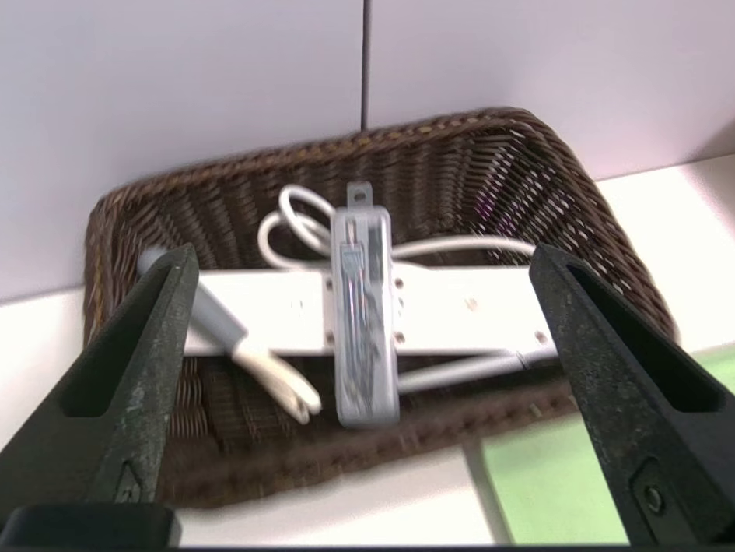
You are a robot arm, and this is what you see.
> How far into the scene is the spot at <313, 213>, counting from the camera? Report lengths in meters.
Somewhere near 0.347m.
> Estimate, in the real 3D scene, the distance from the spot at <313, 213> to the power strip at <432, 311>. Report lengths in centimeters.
roughly 10.7cm
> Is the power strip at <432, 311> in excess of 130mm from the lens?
yes
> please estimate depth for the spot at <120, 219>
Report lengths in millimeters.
The camera is 291mm from the spot at <120, 219>.
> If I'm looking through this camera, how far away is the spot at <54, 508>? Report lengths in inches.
The depth is 2.3in.
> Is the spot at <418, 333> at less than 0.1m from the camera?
no
